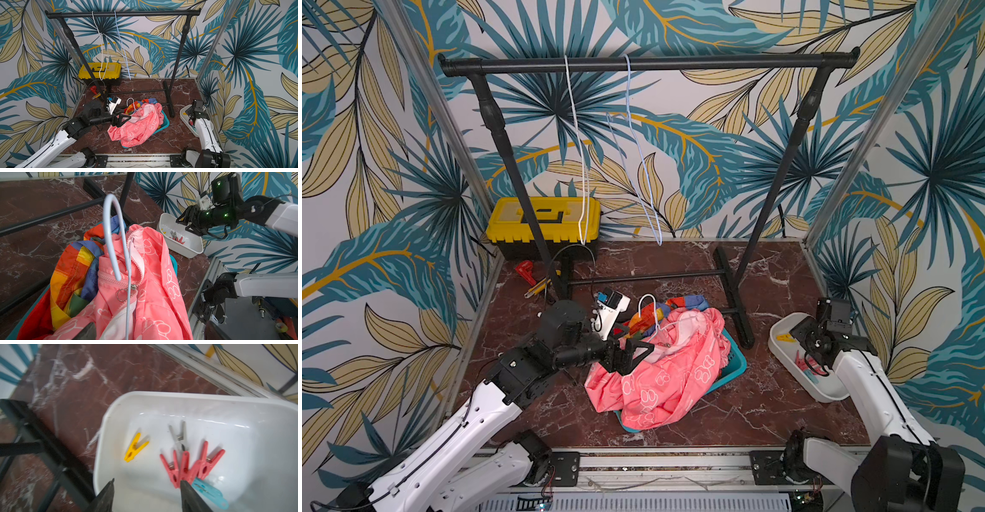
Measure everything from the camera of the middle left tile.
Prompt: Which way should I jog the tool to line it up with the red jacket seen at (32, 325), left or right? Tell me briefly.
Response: Left!

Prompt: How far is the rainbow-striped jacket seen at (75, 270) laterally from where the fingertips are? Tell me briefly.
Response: 5.5 inches to the left or so.

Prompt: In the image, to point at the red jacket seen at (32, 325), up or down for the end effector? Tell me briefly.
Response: It has to go down to point at the red jacket seen at (32, 325).

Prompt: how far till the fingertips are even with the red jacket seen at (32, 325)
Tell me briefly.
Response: 2.1 inches along the approach axis.

